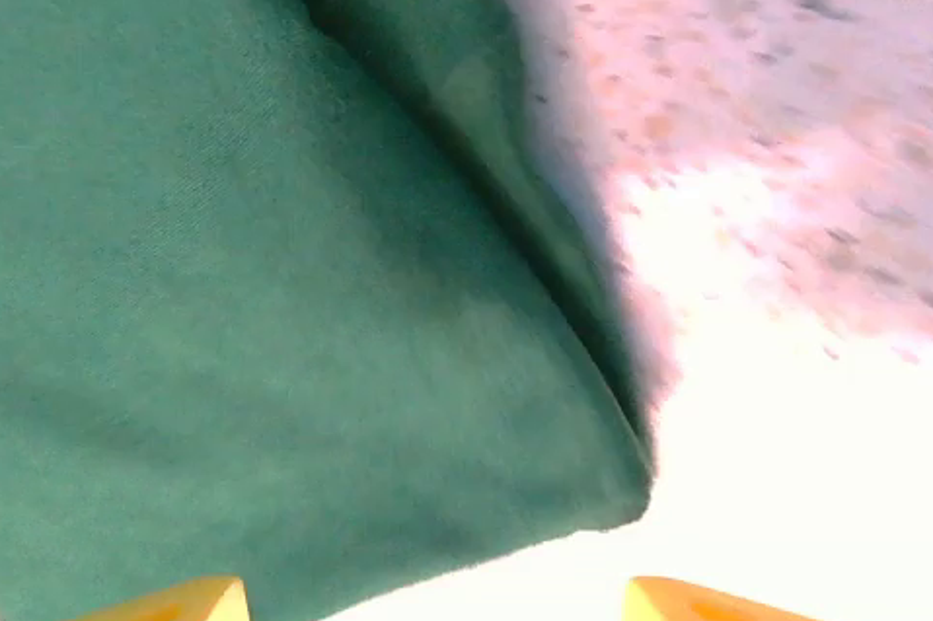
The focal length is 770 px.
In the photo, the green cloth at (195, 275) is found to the left of the gripper.
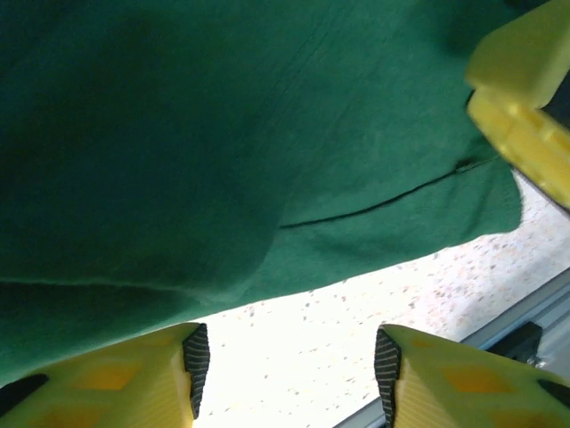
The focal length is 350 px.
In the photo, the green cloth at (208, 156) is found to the left of the gripper.
